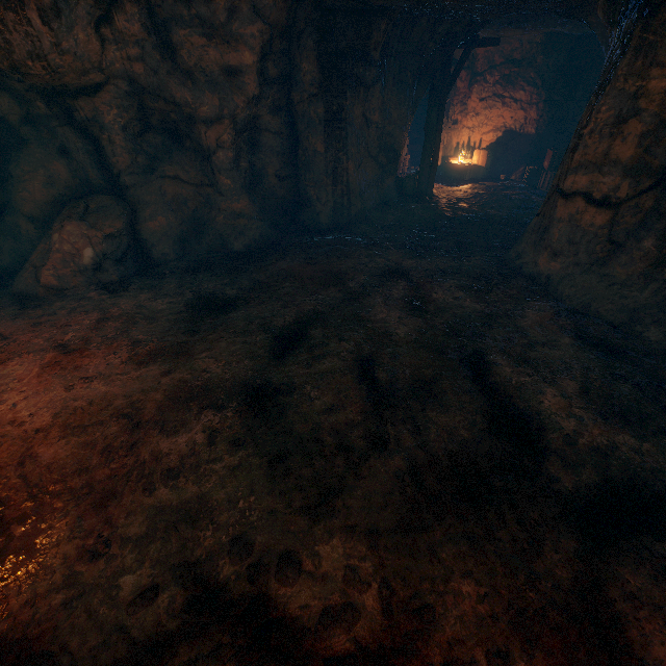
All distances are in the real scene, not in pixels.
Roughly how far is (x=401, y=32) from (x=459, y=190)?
5643 millimetres

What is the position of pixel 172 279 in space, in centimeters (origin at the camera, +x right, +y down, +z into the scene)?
(-326, -109, 675)

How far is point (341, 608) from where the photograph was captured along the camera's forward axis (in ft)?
7.82

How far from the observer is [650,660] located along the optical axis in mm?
2174

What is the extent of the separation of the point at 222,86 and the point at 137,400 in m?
6.48

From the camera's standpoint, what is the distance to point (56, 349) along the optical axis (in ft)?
16.1

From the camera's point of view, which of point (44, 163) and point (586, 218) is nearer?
point (586, 218)

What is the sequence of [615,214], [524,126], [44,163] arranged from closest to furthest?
1. [615,214]
2. [44,163]
3. [524,126]

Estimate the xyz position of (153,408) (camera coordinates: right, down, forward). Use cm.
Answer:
(-211, 89, 392)

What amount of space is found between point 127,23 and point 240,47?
197cm

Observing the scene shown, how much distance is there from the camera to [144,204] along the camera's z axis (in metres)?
7.10

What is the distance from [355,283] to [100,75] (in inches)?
226

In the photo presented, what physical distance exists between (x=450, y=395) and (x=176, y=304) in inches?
192

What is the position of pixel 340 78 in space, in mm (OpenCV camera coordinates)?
(179, -5832, 7633)

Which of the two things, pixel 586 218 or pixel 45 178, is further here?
pixel 45 178

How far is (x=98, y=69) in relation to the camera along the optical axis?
226 inches

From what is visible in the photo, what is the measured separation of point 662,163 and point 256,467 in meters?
6.66

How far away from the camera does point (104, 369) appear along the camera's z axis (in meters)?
4.52

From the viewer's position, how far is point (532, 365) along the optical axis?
4500 mm

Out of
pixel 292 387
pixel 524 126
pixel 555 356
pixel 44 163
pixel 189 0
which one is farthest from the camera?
pixel 524 126

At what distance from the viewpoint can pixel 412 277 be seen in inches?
266

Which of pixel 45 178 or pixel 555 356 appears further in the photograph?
pixel 45 178

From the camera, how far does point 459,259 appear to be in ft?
24.2
